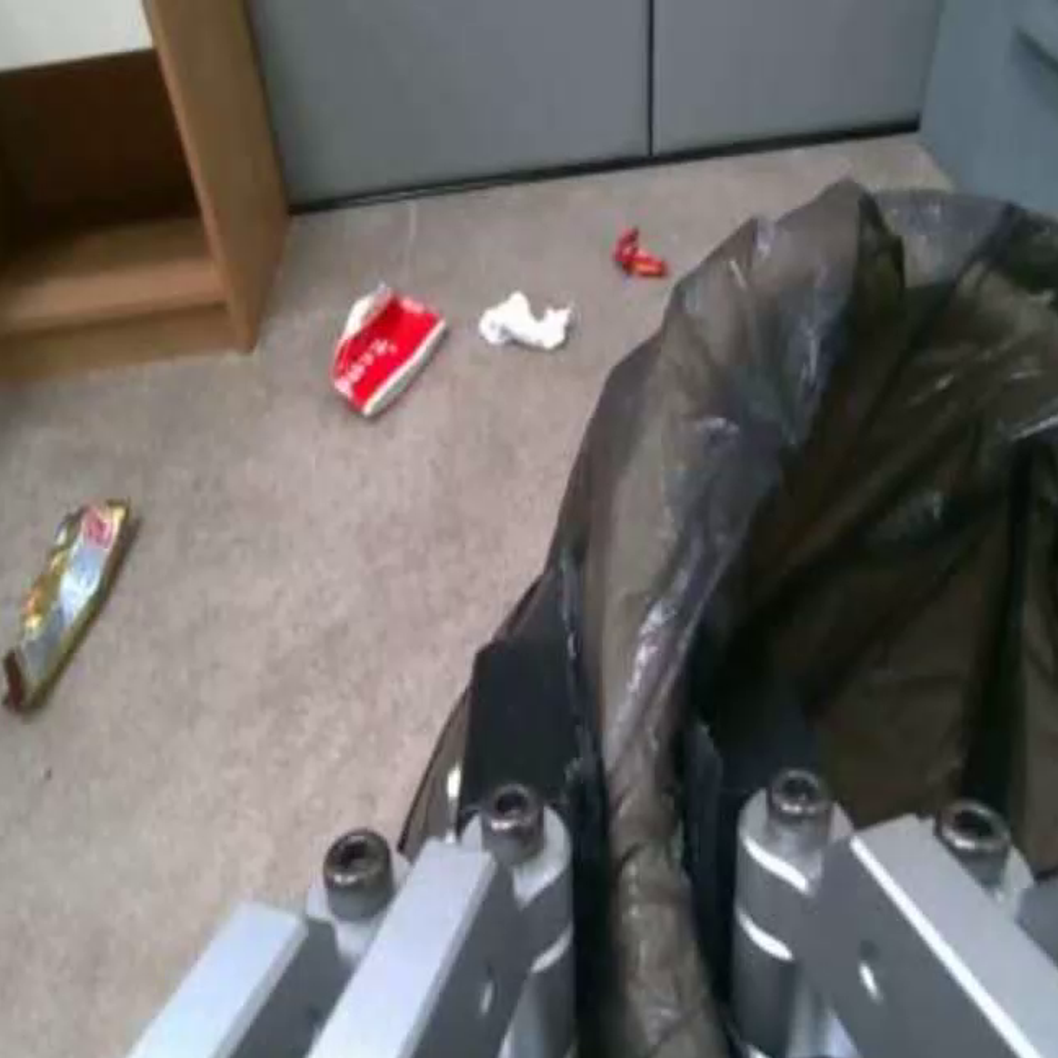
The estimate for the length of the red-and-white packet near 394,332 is 5.7 inches.
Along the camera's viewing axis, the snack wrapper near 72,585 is 30.2 inches out.
